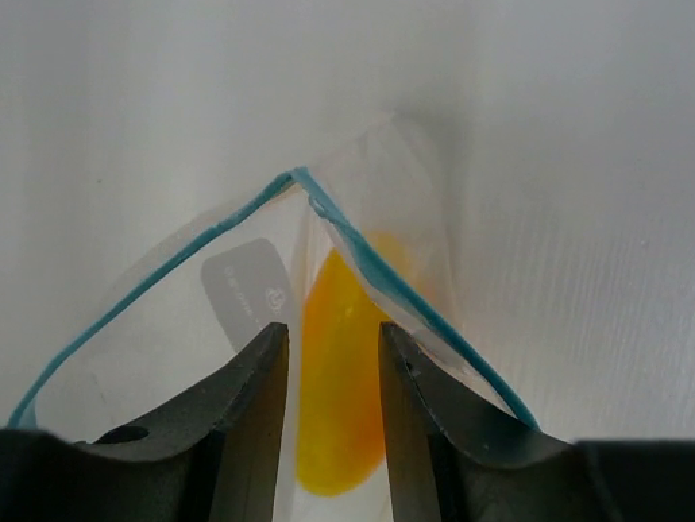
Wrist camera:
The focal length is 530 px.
Pixel 660,45 — depth in cm? Round it. Digits only.
20

Along the viewing direction, how far away is pixel 647,185 in cm? Round it. Digits only.
21

how about pixel 506,197, is it farther than 40 cm from the camera
Yes or no?
no

how far is pixel 660,45 from pixel 647,185 in real life
Give it in cm. Round it. Digits only.
5

Estimate how far from the lens pixel 647,51 is. Give it in cm. Round it. Digits only.
20

How far is pixel 620,82 to pixel 506,197 in cm? Round it. Digits only.
6

